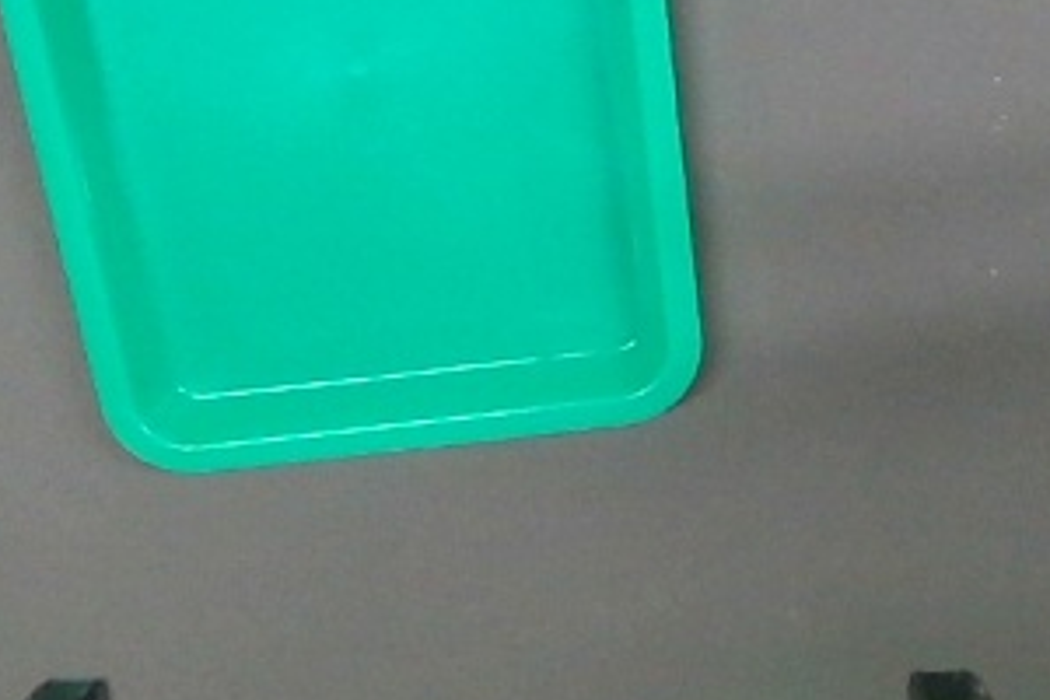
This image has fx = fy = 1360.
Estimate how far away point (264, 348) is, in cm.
61.3
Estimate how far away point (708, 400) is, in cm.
62.3
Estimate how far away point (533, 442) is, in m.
0.628
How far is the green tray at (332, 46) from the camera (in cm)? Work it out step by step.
True span ≈ 26.2 cm
Endpoints: (21, 88), (663, 3)
Span in the image = sqrt((663 - 21)^2 + (88 - 3)^2) = 648 px
Depth = focal length * true span / span in the image = 1360 * 26.2 / 648 = 55.0 cm
